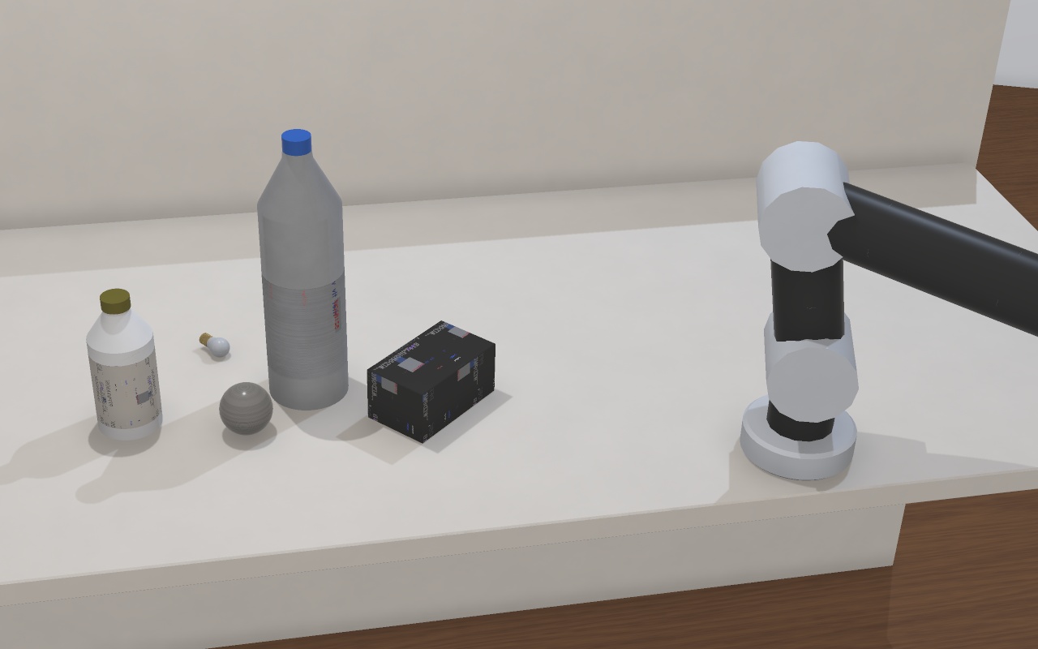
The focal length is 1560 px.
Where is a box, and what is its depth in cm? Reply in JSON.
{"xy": [431, 380], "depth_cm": 165.2}
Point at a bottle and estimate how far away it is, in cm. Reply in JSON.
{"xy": [303, 280], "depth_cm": 162.0}
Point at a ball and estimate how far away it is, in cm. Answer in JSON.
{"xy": [246, 408], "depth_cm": 163.2}
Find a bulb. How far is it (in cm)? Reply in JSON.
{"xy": [215, 345], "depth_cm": 177.8}
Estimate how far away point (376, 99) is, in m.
2.036
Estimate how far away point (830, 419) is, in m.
1.630
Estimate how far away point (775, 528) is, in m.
2.596
